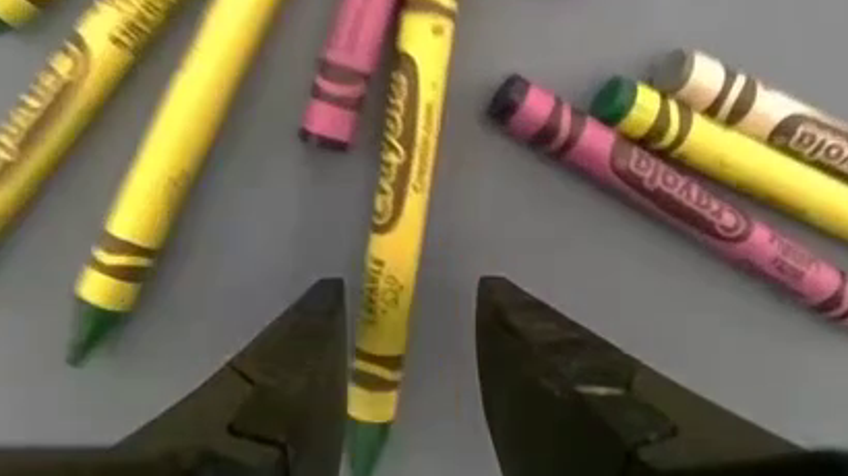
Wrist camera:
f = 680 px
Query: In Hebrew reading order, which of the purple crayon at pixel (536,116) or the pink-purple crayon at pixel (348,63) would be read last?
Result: the pink-purple crayon
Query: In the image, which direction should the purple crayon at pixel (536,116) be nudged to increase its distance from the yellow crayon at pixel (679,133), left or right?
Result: left
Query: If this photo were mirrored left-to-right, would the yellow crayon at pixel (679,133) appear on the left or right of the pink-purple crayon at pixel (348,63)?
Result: left
